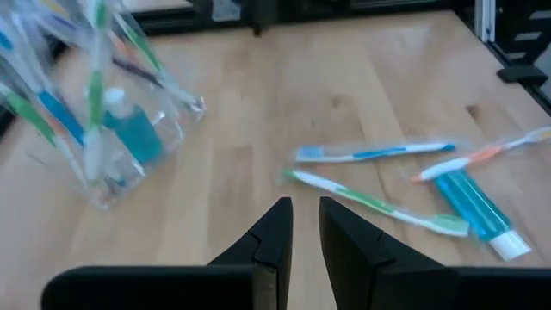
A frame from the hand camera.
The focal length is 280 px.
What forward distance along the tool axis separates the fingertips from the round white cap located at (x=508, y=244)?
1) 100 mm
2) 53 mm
1
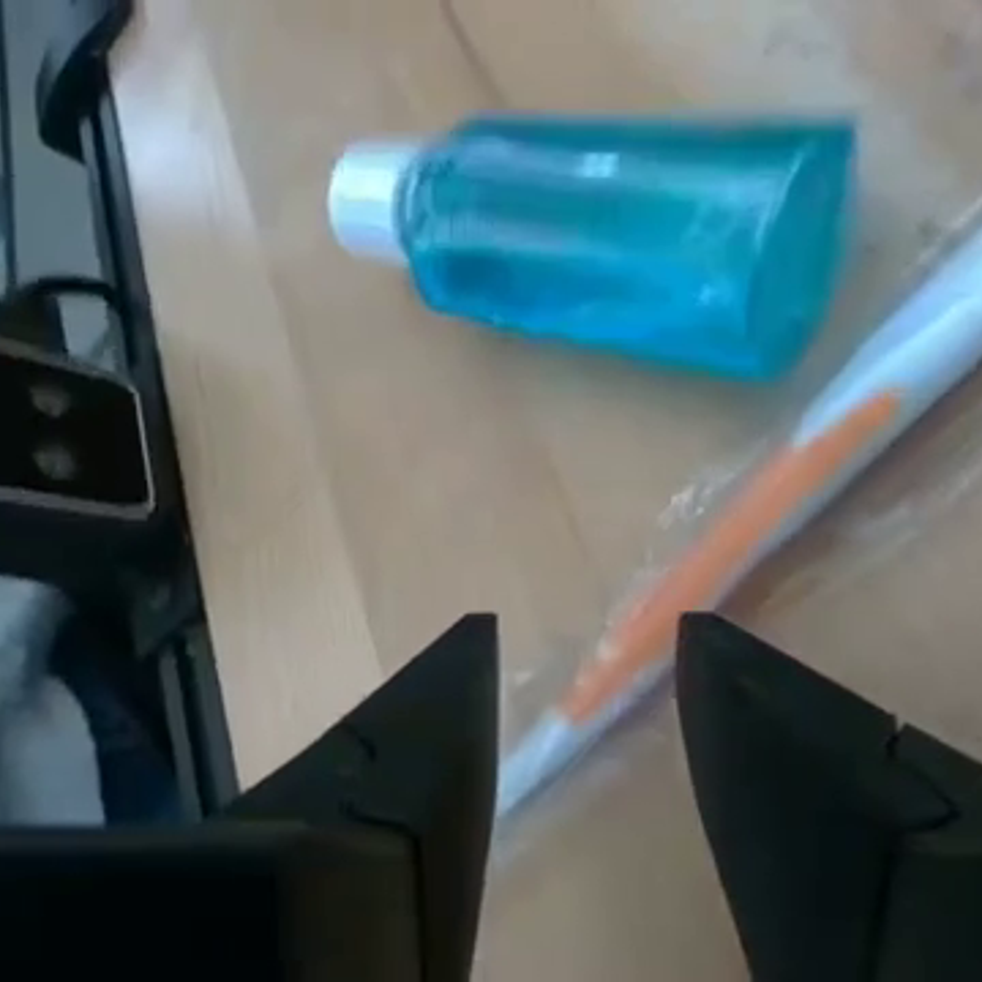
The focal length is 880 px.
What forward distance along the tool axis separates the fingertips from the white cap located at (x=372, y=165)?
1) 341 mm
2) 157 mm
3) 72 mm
3
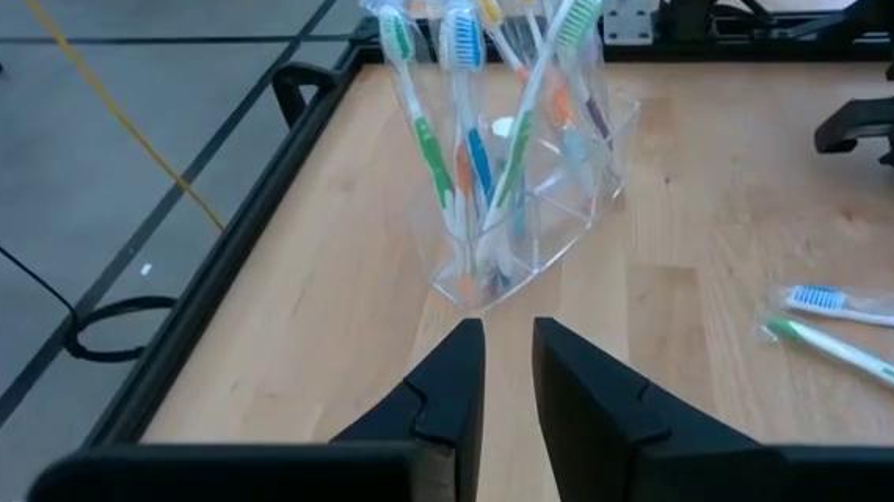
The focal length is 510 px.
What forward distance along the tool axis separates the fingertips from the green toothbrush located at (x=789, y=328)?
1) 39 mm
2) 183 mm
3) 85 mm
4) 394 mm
2
